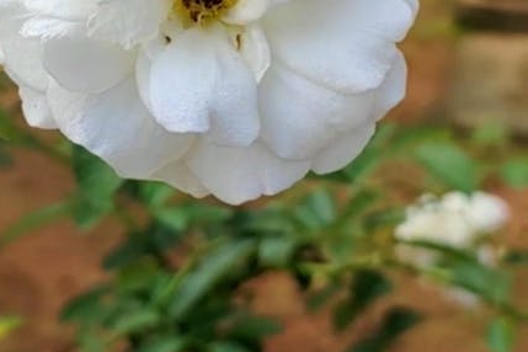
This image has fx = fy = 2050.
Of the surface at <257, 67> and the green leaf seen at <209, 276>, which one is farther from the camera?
the green leaf seen at <209, 276>

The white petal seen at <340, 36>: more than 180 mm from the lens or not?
yes

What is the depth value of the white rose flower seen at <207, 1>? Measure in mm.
378 mm

